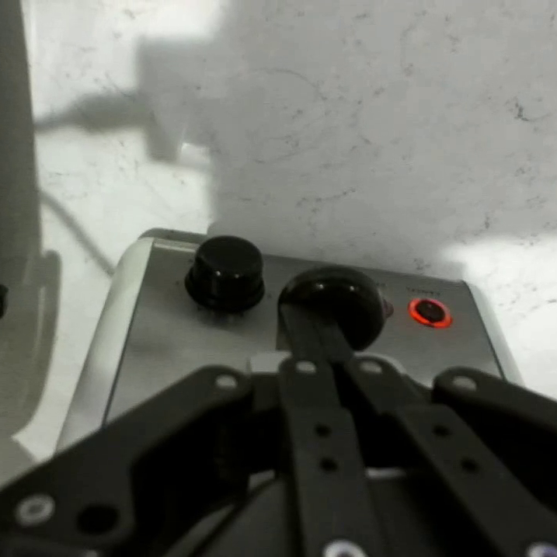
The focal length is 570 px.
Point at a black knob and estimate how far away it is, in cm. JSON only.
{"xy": [227, 273], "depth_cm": 20.0}
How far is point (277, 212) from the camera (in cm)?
25.2
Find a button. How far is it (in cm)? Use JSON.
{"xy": [430, 312], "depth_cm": 21.5}
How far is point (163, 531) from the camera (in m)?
0.103
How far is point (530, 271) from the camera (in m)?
0.259
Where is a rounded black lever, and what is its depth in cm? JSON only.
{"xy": [355, 294], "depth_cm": 16.6}
